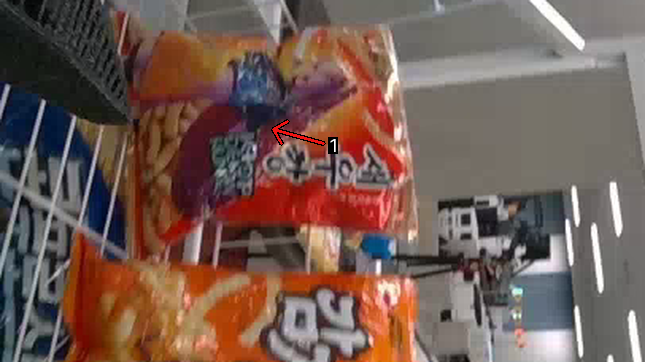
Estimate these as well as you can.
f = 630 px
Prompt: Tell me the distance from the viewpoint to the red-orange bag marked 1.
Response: Its depth is about 40.8 cm.

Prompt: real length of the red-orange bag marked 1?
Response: It's 18.7 cm long.

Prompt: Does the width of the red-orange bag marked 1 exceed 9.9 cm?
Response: Yes

